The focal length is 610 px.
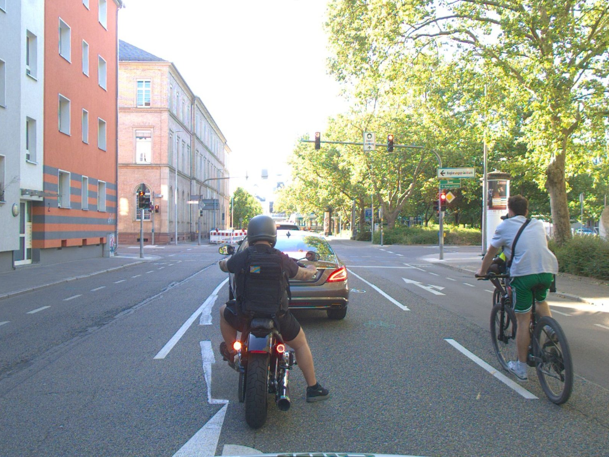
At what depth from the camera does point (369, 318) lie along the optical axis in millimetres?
10340

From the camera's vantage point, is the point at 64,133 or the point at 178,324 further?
the point at 64,133

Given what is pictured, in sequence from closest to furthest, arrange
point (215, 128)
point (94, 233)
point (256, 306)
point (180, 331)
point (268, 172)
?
point (256, 306) < point (180, 331) < point (94, 233) < point (268, 172) < point (215, 128)

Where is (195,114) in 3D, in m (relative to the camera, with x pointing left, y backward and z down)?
(10.82, -60.41, -10.71)

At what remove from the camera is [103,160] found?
28.7 meters

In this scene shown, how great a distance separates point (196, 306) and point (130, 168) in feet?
125

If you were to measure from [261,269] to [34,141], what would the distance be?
61.9 ft

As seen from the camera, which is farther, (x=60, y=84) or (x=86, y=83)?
(x=86, y=83)

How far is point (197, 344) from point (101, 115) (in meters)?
22.7

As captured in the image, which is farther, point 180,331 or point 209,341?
point 180,331

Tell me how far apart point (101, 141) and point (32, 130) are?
8.21 m

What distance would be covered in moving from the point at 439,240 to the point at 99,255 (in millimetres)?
31512

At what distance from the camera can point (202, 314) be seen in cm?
1085

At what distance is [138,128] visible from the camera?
4788 centimetres

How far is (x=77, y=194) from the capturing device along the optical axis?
25.1 m

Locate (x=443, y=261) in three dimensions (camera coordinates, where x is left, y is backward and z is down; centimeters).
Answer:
(-650, -2884, 145)

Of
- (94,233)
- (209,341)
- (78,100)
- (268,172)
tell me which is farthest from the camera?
(268,172)

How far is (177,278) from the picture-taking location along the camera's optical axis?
18405 mm

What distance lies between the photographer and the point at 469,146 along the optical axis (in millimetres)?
51365

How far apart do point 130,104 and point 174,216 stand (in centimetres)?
935

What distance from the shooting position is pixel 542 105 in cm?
2050

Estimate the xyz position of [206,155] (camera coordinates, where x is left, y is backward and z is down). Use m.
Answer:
(11.24, -70.34, -7.97)

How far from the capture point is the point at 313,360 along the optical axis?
5397 mm
